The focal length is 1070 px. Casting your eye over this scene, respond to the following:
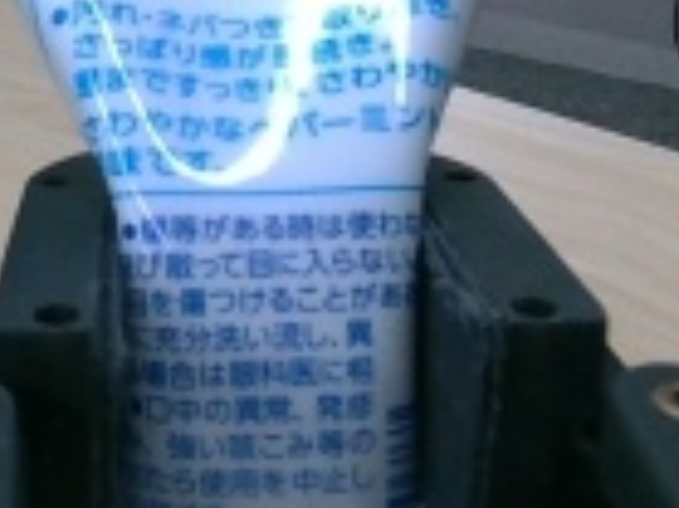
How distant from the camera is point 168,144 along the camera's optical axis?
0.294 ft

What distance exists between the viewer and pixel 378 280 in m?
0.09

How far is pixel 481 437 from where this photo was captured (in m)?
0.08

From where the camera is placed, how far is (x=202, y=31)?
0.09 meters

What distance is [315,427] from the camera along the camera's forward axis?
90 mm

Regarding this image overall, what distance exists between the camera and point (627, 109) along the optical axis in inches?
58.51

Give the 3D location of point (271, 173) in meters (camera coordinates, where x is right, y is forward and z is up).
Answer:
(-0.006, 0.090, 0.007)

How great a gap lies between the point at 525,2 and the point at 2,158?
47.69 inches

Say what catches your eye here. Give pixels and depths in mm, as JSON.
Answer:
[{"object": "upright toothpaste tube", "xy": [246, 51], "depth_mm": 90}]

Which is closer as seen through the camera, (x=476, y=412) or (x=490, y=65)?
(x=476, y=412)

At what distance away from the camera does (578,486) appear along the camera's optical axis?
0.08m

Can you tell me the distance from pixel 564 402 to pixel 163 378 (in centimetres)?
3.2

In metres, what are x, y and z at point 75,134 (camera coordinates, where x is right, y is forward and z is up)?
(-0.118, 0.461, 0.053)

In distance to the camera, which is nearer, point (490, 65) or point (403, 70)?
point (403, 70)

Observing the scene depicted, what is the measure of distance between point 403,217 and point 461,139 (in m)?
0.36

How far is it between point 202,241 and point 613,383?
3.3 cm

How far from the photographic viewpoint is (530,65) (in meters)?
1.57
